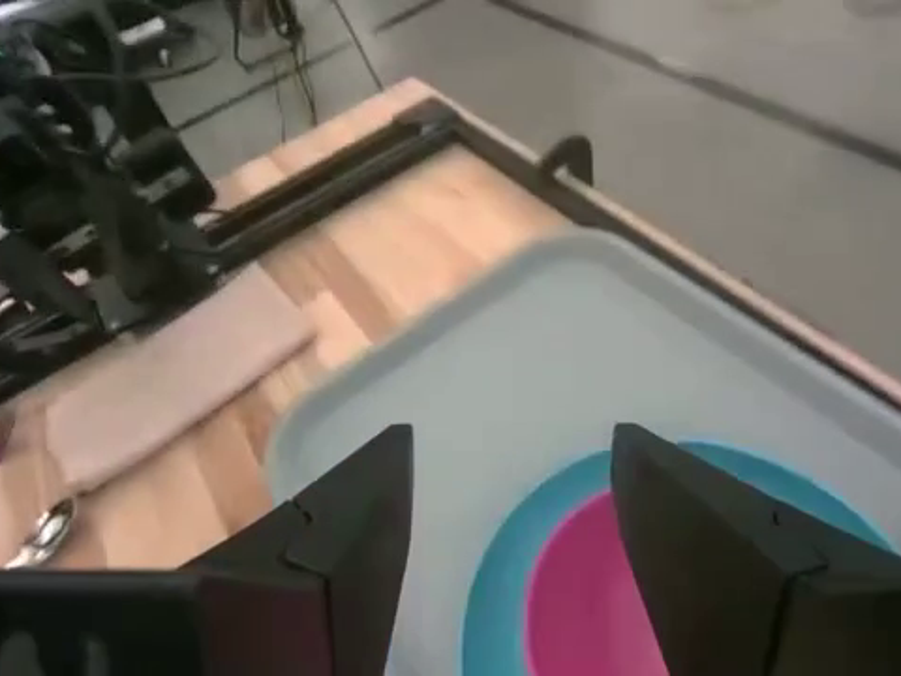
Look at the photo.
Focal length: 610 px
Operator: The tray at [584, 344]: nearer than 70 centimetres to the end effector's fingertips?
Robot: yes
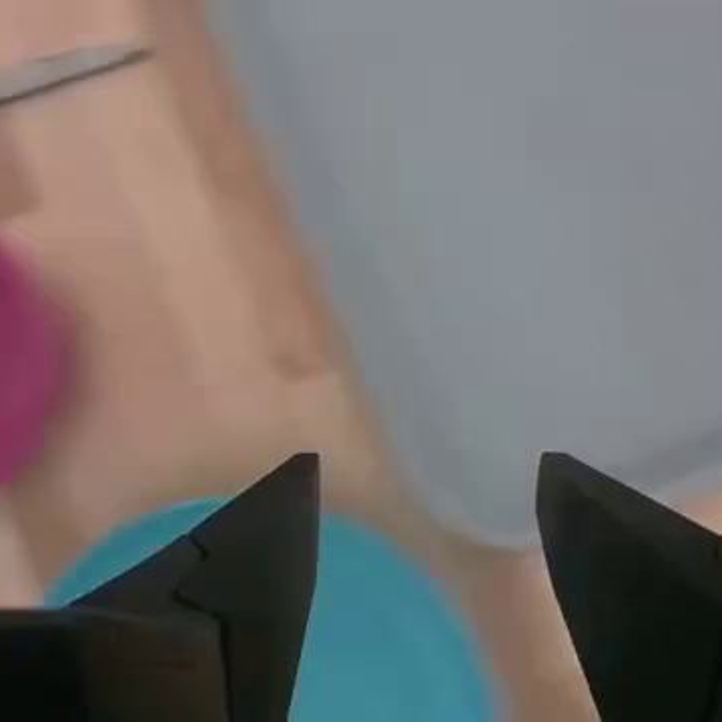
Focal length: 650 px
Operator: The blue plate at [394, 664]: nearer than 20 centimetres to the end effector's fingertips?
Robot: no
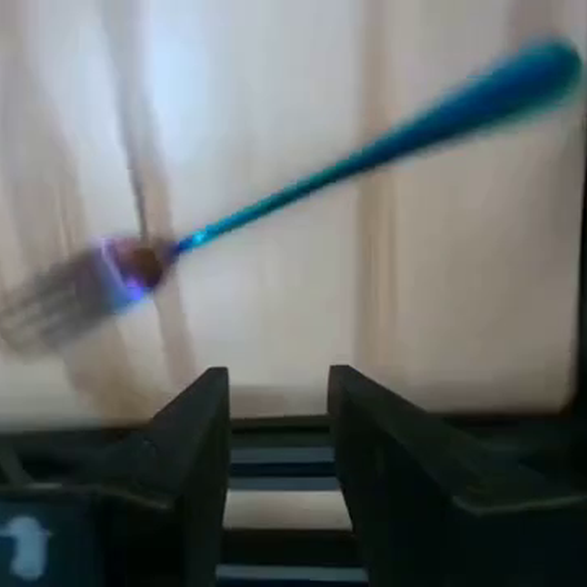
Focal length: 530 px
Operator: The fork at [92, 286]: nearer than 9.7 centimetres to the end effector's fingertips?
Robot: no
